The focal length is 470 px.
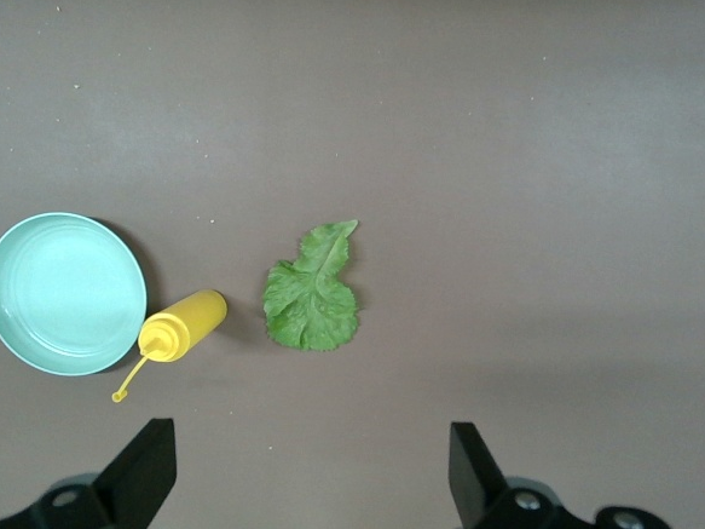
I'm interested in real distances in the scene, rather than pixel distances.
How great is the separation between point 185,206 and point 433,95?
319mm

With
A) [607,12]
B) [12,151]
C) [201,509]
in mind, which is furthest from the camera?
[201,509]

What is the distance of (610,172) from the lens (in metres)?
0.541

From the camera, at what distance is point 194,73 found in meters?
0.538

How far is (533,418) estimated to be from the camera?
58.0cm

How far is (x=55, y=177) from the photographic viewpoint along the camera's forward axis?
0.557m

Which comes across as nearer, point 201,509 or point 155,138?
point 155,138

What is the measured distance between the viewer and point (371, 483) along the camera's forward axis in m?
0.598

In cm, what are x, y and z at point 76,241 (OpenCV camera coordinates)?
(-33.5, -2.8, 56.0)

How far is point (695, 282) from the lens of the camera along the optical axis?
1.818 feet

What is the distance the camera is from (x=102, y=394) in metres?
0.592

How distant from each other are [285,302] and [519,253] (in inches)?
11.09

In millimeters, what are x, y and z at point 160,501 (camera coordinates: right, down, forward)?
(-56, 69, 136)

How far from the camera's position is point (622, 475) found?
587 millimetres

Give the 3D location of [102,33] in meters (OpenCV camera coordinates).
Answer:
(-0.291, -0.269, 0.534)

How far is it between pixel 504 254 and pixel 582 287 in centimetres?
10.1

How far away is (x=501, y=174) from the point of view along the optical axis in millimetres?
544

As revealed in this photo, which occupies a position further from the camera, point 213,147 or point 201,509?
point 201,509

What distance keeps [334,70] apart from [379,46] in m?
0.057

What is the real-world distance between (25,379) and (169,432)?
583 millimetres

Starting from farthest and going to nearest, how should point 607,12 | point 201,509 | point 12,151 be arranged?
1. point 201,509
2. point 12,151
3. point 607,12

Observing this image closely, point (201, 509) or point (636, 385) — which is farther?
point (201, 509)

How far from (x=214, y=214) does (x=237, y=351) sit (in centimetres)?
17.0
